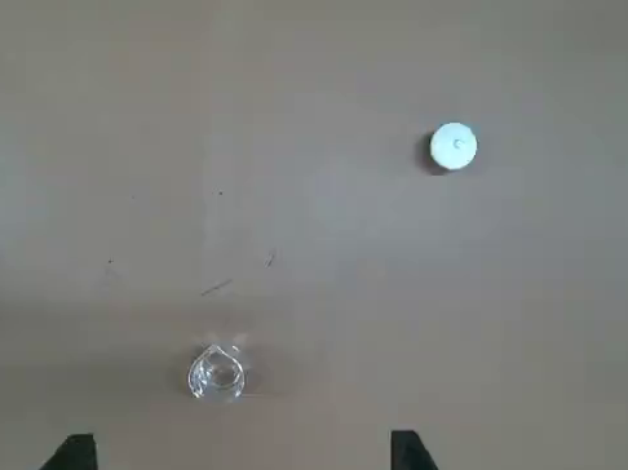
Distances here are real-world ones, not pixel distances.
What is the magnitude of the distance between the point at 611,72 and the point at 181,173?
52.6 centimetres

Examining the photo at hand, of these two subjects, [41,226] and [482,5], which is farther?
[482,5]

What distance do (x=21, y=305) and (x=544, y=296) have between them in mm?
632

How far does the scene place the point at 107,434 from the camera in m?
0.578

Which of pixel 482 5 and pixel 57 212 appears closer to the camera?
pixel 57 212

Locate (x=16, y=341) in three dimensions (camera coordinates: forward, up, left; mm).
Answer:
(573, -129, 362)

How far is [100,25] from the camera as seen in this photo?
59.0 cm

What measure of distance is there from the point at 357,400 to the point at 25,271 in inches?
16.97

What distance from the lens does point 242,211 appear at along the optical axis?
0.597 m

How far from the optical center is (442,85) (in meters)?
0.617

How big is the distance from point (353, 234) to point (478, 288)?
16.4 cm

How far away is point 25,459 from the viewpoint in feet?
1.871

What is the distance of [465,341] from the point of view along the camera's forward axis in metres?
0.610

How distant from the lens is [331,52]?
60.9 centimetres

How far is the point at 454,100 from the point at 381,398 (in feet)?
1.207

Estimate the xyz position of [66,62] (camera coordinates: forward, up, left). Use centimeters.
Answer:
(58.6, 20.7, 29.7)

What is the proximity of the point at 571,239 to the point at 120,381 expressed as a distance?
570mm

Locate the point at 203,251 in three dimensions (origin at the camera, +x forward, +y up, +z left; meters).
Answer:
(0.592, -0.020, 0.133)

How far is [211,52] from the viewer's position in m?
0.599

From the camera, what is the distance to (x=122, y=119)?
1.934 ft
